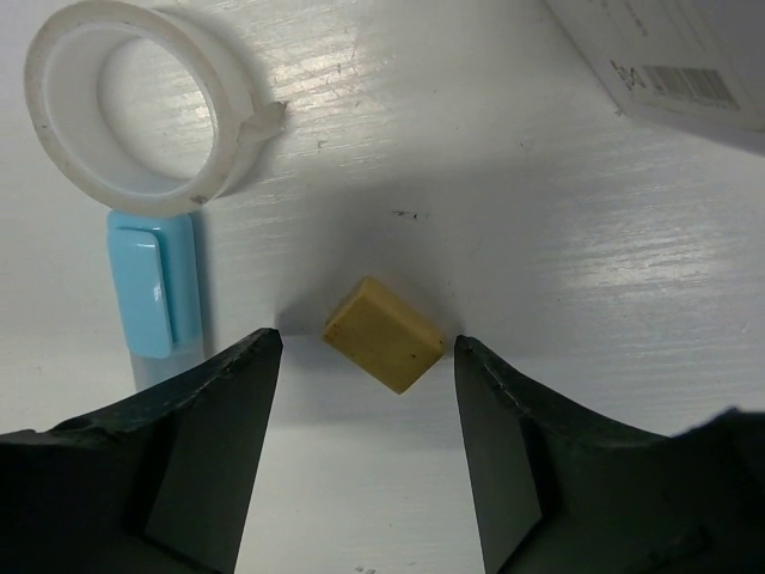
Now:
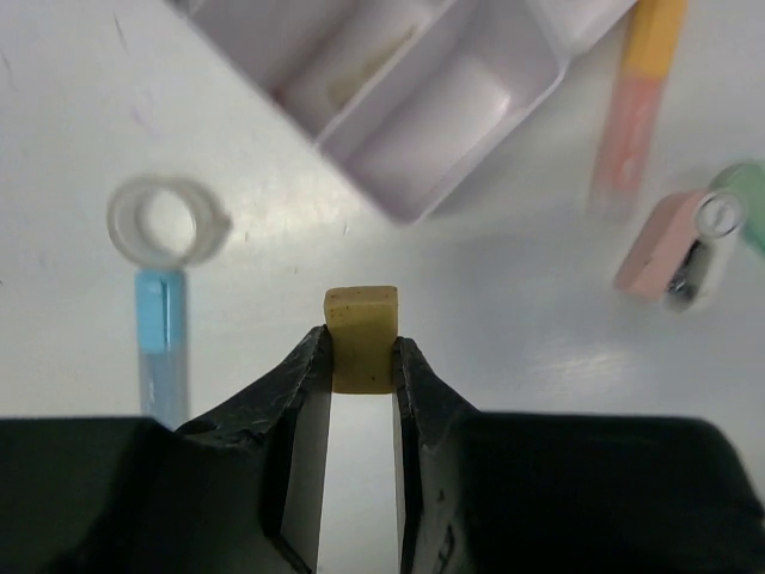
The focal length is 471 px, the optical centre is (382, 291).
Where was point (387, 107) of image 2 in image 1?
out of view
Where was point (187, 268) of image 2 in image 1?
[206, 205]
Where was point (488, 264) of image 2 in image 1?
out of view
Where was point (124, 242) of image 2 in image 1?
[74, 154]
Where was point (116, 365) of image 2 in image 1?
[100, 360]
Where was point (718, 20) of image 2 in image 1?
out of view
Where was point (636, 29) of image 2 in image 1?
out of view
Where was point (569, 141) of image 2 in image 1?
out of view
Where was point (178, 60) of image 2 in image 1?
out of view
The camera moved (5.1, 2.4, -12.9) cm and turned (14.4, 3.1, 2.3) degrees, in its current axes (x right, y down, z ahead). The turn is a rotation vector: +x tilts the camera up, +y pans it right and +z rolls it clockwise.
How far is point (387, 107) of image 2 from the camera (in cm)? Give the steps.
In image 1: out of view, so can't triangulate
Estimated depth: about 21.6 cm
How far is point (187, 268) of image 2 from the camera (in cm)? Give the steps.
In image 1: (206, 205)
Lens distortion: small
With the camera's turn undone = (206, 205) rotated by (-14.4, -3.1, -2.3) degrees = (178, 332)
Parallax in y = 332 - 268 = 64 px
Pixels from centre = 332 - 291 = 41 px
Depth = (focal length * move down - pixels from centre * move ahead) / parallax = (471 * 2.4 - 41 * (-12.9)) / 64 = (1130.4 - (-528.9)) / 64 = 1659.3 / 64 = 25.9 cm
